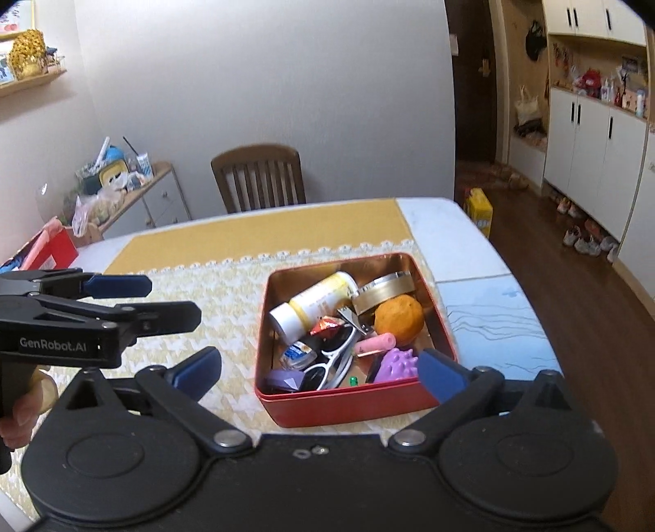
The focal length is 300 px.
| the purple spiky ball @ (397, 362) z distance from camera | 25.5 centimetres |
| far object the cluttered sideboard @ (122, 192) vs the nail clipper @ (351, 318) | the cluttered sideboard |
| distance between the nail clipper @ (351, 318) and the cluttered sideboard @ (122, 192) | 104.5 centimetres |
